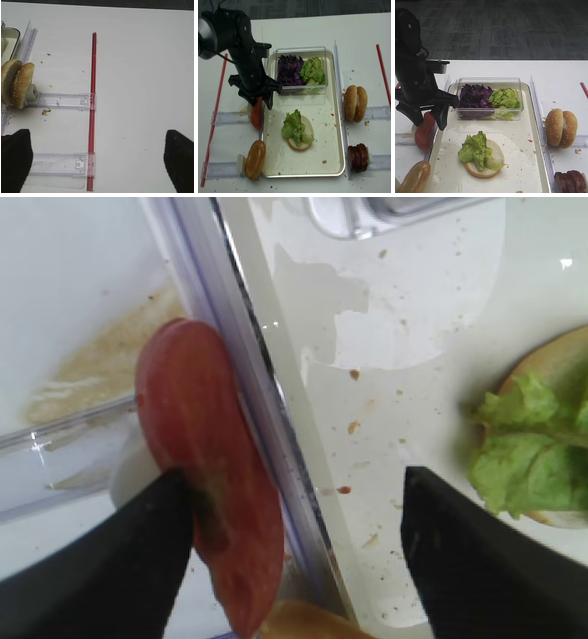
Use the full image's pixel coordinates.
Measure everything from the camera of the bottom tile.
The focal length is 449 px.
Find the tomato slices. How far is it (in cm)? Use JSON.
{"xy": [215, 502], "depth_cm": 12.1}
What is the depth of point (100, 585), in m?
0.068
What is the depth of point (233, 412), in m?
0.131
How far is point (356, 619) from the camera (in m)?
0.212
